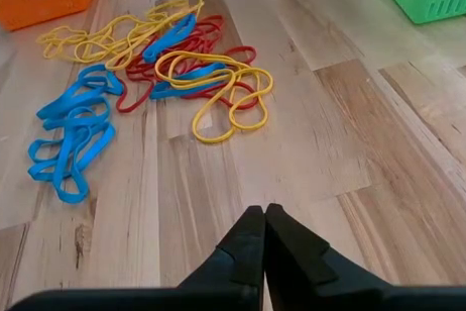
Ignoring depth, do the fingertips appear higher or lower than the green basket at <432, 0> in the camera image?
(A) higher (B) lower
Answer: B
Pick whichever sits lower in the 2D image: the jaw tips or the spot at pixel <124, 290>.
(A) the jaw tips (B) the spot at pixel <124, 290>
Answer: B
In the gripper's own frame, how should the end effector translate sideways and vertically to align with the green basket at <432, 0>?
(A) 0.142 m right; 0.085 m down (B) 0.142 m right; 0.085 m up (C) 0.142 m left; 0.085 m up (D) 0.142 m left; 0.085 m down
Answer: B
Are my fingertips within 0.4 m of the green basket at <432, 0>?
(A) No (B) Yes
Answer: B
